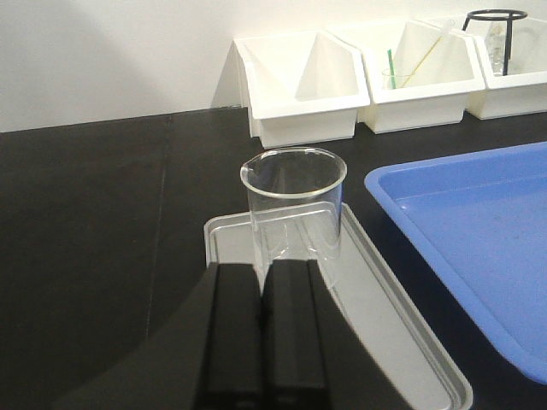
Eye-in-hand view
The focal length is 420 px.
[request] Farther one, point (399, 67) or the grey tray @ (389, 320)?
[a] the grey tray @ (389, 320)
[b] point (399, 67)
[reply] b
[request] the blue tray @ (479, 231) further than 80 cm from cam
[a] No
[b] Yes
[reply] a
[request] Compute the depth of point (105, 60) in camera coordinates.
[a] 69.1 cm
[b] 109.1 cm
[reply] a
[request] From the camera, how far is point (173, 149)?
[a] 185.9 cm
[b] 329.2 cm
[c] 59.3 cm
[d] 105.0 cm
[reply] c
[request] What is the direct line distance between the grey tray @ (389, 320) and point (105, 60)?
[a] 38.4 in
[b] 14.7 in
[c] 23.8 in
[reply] c
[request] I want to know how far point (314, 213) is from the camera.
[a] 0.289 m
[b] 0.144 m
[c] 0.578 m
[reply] a
